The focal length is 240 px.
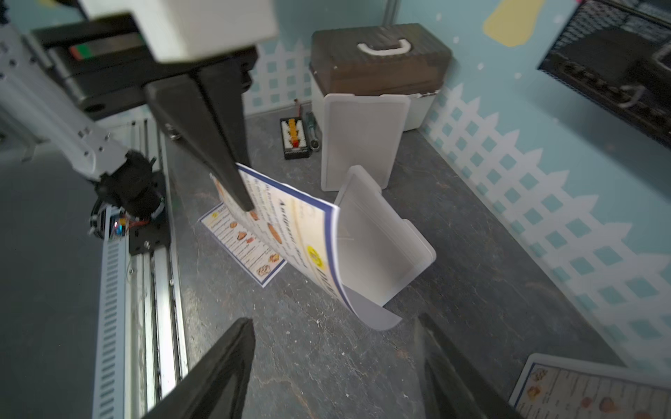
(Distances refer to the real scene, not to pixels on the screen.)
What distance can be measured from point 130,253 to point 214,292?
0.186 metres

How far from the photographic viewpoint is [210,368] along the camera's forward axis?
71mm

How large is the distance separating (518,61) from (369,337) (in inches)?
23.86

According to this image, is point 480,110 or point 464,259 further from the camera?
point 480,110

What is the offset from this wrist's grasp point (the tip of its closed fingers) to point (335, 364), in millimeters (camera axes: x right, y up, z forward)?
(9, -205, 303)

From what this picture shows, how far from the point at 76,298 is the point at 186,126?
51.8 cm

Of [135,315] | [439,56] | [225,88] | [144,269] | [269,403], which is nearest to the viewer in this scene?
[225,88]

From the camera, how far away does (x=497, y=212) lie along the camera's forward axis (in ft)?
2.045

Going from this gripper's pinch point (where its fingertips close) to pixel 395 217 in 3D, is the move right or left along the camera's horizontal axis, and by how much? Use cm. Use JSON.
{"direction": "right", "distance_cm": 9.0}

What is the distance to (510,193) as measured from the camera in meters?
0.585

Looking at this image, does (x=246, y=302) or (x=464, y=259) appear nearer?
(x=246, y=302)

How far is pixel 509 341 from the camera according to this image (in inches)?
17.25

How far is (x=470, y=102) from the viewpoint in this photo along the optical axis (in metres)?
0.615

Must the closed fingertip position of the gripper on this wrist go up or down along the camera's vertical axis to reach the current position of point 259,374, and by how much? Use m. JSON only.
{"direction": "down", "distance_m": 0.210}

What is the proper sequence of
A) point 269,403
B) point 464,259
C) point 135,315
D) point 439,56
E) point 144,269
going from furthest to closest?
point 439,56 > point 464,259 > point 144,269 > point 135,315 > point 269,403

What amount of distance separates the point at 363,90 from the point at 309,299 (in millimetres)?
458

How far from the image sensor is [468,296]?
478 mm

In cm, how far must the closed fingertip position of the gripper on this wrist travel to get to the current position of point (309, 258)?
4.5

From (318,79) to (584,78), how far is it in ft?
1.577

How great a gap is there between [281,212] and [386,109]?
403mm

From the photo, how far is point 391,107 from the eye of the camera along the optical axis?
1.513ft

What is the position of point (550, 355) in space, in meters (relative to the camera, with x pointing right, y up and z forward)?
(0.376, -0.244, 0.400)

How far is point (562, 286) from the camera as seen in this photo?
52.5 centimetres

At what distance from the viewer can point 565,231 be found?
1.649 ft

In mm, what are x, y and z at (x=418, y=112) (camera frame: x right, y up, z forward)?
(257, 244, 679)

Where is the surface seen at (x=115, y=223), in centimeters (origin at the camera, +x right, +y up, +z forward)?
(-45.5, -4.1, 49.7)
